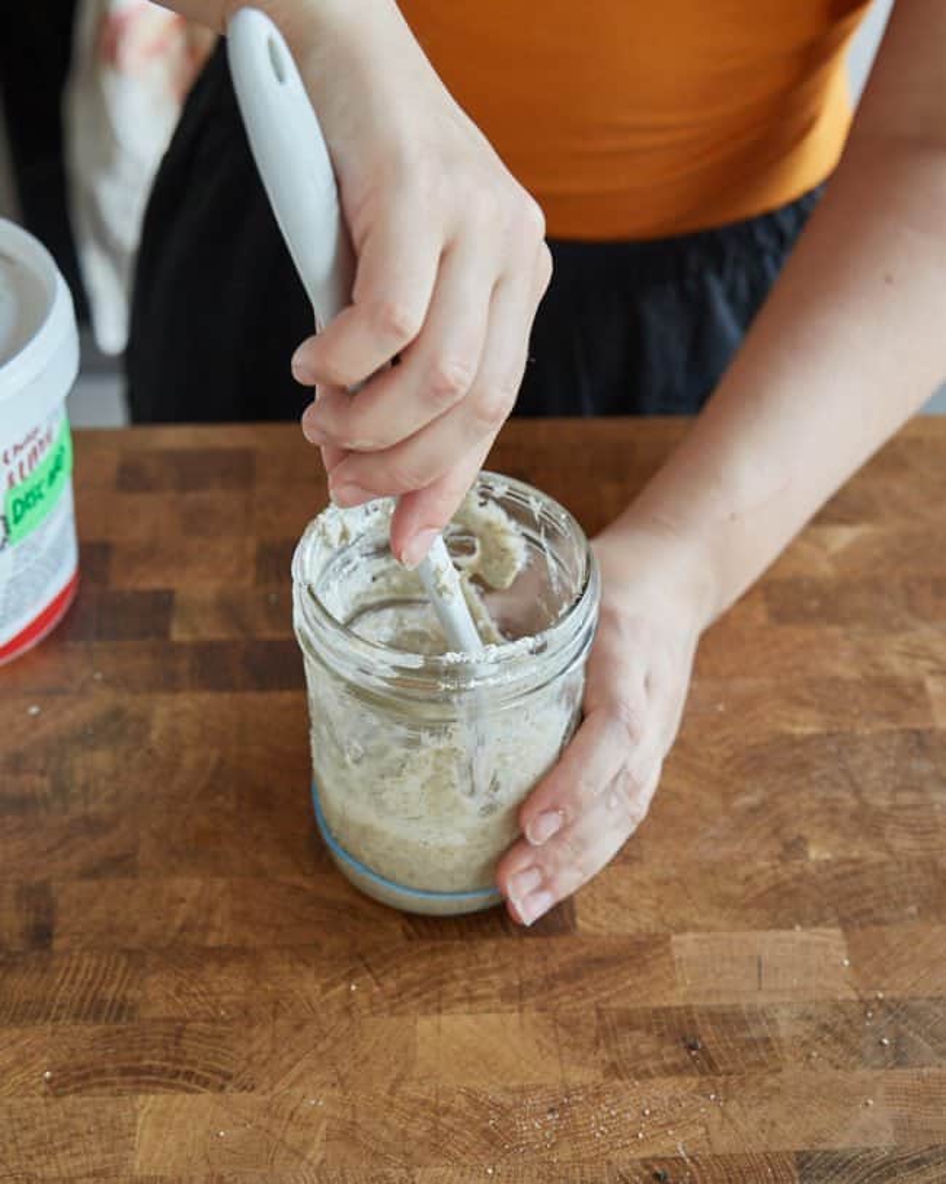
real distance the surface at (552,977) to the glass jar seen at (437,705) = 10.1 cm.
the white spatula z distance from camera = 59.3 cm.
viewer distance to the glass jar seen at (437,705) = 69.4 cm.
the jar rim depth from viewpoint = 68.5 cm.
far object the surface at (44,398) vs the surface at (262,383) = The surface at (262,383).
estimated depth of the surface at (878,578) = 85.9 cm.
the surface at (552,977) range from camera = 72.4 cm.
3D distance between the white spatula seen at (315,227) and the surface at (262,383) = 43.9 cm.
